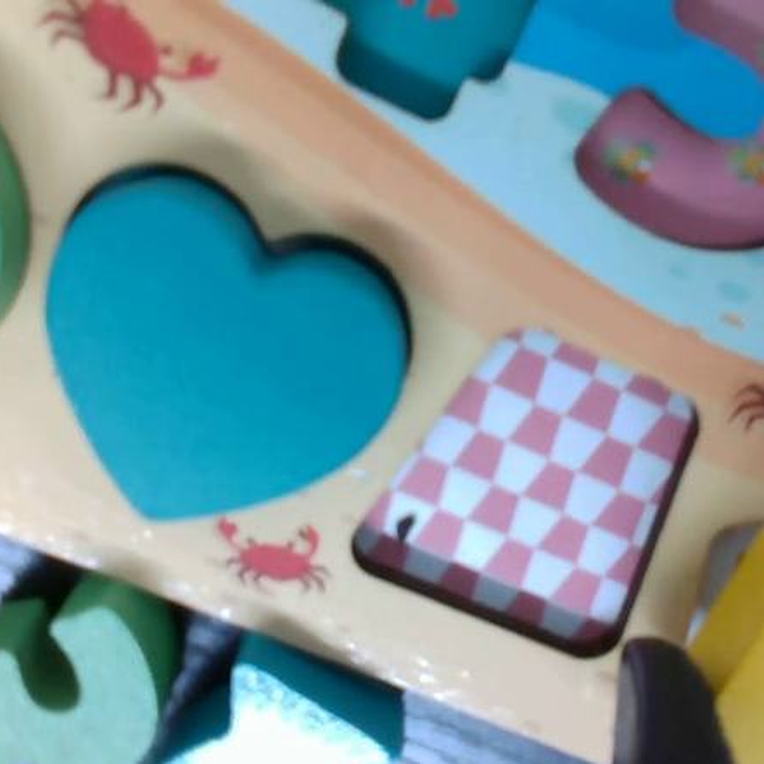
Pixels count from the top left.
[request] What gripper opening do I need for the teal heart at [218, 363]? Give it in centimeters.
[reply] around 3.6 cm
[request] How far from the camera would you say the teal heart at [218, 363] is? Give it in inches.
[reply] around 4.2 in
